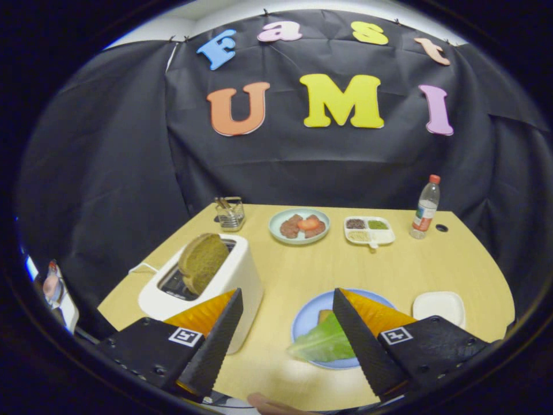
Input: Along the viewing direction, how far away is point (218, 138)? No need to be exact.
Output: 81 cm.
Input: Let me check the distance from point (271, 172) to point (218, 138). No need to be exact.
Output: 33 cm.
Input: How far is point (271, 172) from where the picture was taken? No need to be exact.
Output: 84 cm.
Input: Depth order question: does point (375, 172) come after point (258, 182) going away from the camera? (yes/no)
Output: No.
